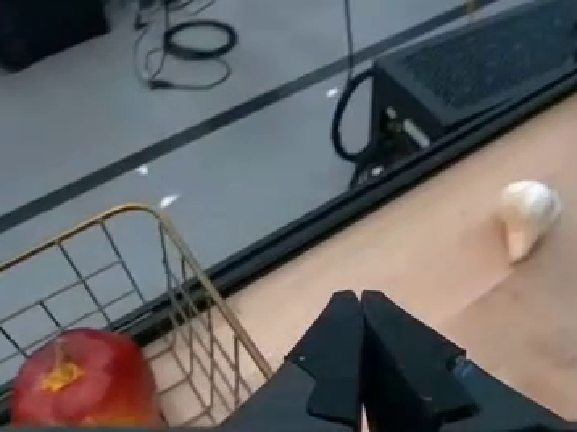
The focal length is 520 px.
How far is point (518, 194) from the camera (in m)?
0.424
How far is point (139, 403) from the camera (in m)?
0.291
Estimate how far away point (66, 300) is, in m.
1.404
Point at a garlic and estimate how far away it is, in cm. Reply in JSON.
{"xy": [531, 202], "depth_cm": 41.7}
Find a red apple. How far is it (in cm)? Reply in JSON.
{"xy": [86, 382], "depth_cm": 27.8}
